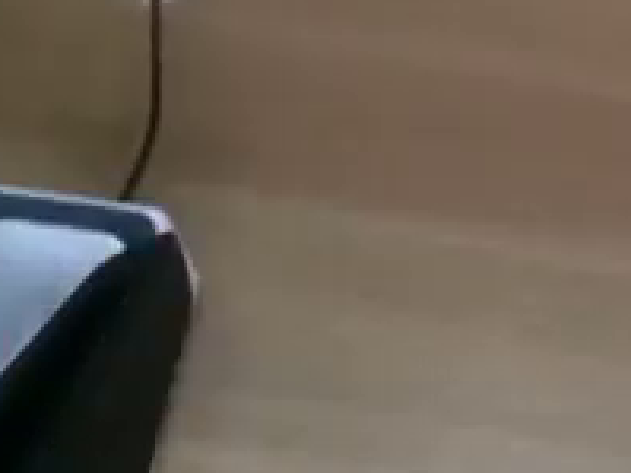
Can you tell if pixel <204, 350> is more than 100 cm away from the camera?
Nope

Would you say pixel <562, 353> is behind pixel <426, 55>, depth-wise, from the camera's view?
Nope

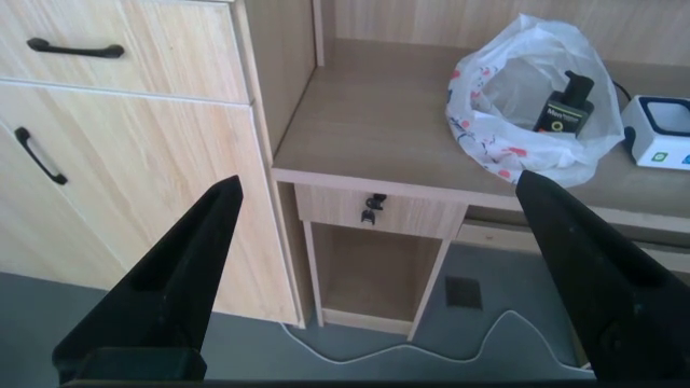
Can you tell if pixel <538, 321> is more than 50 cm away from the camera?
Yep

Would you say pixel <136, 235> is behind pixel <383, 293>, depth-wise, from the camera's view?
Nope

